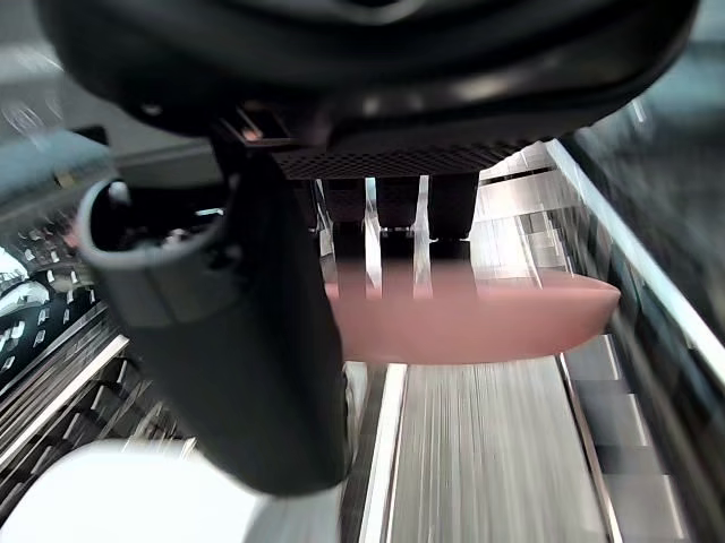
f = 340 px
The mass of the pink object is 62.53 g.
### Which is further into the scene, the surface at [384, 270] or the surface at [287, 411]? Use a full sentence.
From the camera's viewpoint, the farther of the surface at [384, 270] and the surface at [287, 411] is the surface at [384, 270].

### Could you check which is nearer to the camera, the point seen at [476, 324] or the surface at [227, 471]? Use a full sentence.
Comparing the point seen at [476, 324] with the surface at [227, 471], the nearer to the camera is the surface at [227, 471].

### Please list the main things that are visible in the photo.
Black gripper, pink object, dark cylindrical part, metallic surface, white rounded object

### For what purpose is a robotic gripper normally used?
It is normally used to grasp, hold and move objects.

### How far from the camera would you say the surface at [491, 311] is? (Unit: centimeters) Use a full sentence.
Measured from the camera, the surface at [491, 311] is 10.2 centimeters away.

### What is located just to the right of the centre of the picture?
A smooth pink object

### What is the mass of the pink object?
The mass of the pink object is 62.53 g.

